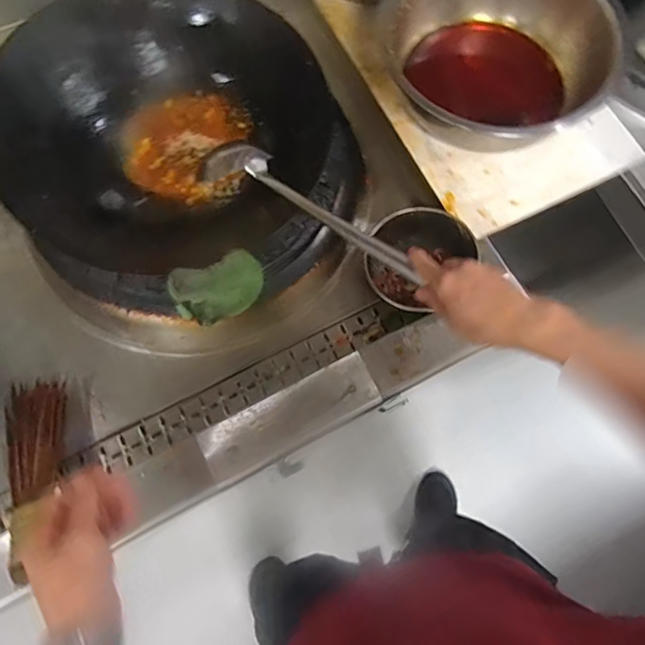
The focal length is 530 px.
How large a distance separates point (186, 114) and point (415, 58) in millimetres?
401

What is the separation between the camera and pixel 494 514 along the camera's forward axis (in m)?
1.412

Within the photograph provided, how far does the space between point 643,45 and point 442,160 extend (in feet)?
2.537

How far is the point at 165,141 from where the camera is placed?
826 millimetres

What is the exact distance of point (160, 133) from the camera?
2.707ft

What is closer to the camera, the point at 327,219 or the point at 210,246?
the point at 327,219

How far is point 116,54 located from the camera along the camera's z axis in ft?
2.463

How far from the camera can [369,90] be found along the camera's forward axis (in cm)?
88.7

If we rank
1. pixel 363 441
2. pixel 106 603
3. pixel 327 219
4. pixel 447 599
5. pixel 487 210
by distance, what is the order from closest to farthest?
pixel 106 603 → pixel 447 599 → pixel 327 219 → pixel 487 210 → pixel 363 441

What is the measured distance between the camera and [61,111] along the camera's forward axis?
0.748m

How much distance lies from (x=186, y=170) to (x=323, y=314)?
31.2cm

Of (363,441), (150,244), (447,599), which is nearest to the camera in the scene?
(447,599)

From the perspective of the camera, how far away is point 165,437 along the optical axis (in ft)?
2.607

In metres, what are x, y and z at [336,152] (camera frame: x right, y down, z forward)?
(0.022, -0.259, 0.779)

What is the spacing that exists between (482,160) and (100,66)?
0.606m

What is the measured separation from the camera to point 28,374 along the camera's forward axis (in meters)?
0.829

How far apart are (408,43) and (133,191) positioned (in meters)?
0.513

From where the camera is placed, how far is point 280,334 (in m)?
0.815

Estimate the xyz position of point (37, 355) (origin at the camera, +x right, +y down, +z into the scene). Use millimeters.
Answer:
(-431, 46, 832)

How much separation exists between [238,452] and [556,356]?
447mm

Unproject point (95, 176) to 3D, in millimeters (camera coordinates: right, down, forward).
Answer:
(-333, -216, 772)

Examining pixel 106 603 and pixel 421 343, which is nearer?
pixel 106 603
